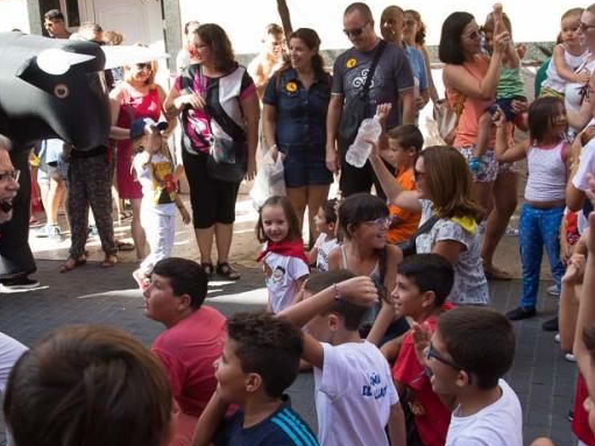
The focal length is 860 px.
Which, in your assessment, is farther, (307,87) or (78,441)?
(307,87)

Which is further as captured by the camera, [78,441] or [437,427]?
[437,427]

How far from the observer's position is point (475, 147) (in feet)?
20.3

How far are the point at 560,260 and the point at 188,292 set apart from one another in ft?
8.47

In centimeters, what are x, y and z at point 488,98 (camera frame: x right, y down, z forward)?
(132, -86, 608)

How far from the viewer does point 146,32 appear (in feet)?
40.7

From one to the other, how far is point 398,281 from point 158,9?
9313 millimetres

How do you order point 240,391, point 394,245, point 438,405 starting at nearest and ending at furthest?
1. point 240,391
2. point 438,405
3. point 394,245

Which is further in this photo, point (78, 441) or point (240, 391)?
point (240, 391)

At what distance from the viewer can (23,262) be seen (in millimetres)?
6832

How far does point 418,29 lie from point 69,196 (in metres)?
3.57

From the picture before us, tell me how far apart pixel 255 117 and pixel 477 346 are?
4366 millimetres

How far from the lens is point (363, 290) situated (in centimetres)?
302

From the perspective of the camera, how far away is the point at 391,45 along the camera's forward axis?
6.54 m

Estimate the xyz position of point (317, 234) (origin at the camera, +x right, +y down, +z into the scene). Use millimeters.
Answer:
(166, 102, 7298)

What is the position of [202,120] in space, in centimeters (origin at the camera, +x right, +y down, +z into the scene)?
(-76, -81, 679)

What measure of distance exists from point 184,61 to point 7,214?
4383mm

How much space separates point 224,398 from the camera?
2971 millimetres

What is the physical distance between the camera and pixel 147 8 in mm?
12261

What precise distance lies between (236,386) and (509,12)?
7846 mm

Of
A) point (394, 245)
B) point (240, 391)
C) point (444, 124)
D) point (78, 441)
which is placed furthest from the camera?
point (444, 124)

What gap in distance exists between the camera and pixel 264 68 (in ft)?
27.7

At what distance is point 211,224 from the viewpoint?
23.3 ft
